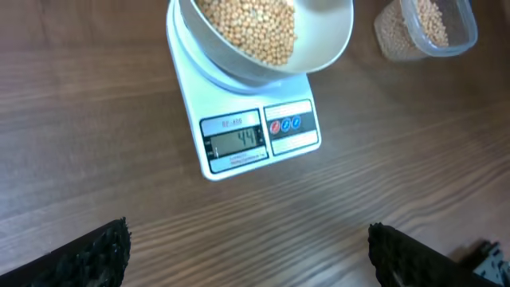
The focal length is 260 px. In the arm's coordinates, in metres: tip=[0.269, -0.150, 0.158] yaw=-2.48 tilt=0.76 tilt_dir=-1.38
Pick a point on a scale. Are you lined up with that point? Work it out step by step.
Scale: at (253, 123)
Spot straight below the gripper: (183, 210)
Error right in the image ~ 0.064 m
Error up in the image ~ 0.089 m
Image right, in the arm's axes = (cos(yaw), sin(yaw)) = (cos(-2.48), sin(-2.48)) = (-0.789, -0.614)
Image up, in the arm's axes = (-sin(yaw), cos(yaw)) = (0.614, -0.789)
Move = error right * image right + error up * image up = 0.064 * (-0.789, -0.614) + 0.089 * (0.614, -0.789) = (0.004, -0.110) m
New position = tip + move = (0.269, -0.150) + (0.004, -0.110) = (0.273, -0.260) m
Distance to move = sqrt(0.004**2 + (-0.110)**2) = 0.110 m
Lined up (within 0.02 m)? 0.110 >= 0.02, so no
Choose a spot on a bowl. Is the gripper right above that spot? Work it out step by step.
Bowl: at (323, 16)
Spot straight below the gripper: (183, 210)
Error right in the image ~ 0.119 m
Error up in the image ~ 0.200 m
Image right, in the arm's axes = (cos(yaw), sin(yaw)) = (cos(-2.48), sin(-2.48)) = (-0.789, -0.614)
Image up, in the arm's axes = (-sin(yaw), cos(yaw)) = (0.614, -0.789)
Move = error right * image right + error up * image up = 0.119 * (-0.789, -0.614) + 0.200 * (0.614, -0.789) = (0.029, -0.231) m
New position = tip + move = (0.269, -0.150) + (0.029, -0.231) = (0.298, -0.381) m
Distance to move = sqrt(0.029**2 + (-0.231)**2) = 0.233 m
Lined up (within 0.02 m)? 0.233 >= 0.02, so no
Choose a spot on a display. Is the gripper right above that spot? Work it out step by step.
Display: at (234, 142)
Spot straight below the gripper: (183, 210)
Error right in the image ~ 0.044 m
Error up in the image ~ 0.068 m
Image right, in the arm's axes = (cos(yaw), sin(yaw)) = (cos(-2.48), sin(-2.48)) = (-0.789, -0.614)
Image up, in the arm's axes = (-sin(yaw), cos(yaw)) = (0.614, -0.789)
Move = error right * image right + error up * image up = 0.044 * (-0.789, -0.614) + 0.068 * (0.614, -0.789) = (0.007, -0.081) m
New position = tip + move = (0.269, -0.150) + (0.007, -0.081) = (0.276, -0.231) m
Distance to move = sqrt(0.007**2 + (-0.081)**2) = 0.081 m
Lined up (within 0.02 m)? 0.081 >= 0.02, so no
